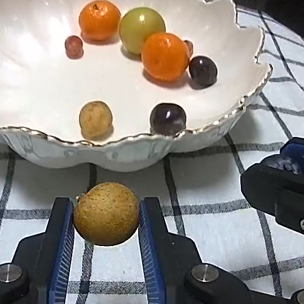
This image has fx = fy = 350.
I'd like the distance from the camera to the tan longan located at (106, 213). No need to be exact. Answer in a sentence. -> The range from the camera to the tan longan located at (106, 213) is 11 cm.
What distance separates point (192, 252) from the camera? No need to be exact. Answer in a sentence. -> The z-distance from the camera to point (192, 252) is 10 cm.
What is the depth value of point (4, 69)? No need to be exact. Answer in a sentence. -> Along the camera's viewing axis, point (4, 69) is 31 cm out.
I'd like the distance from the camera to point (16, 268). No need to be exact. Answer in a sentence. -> Measured from the camera, point (16, 268) is 8 cm away.
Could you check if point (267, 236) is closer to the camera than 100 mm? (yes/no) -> No.
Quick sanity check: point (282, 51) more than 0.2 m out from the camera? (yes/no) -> Yes.
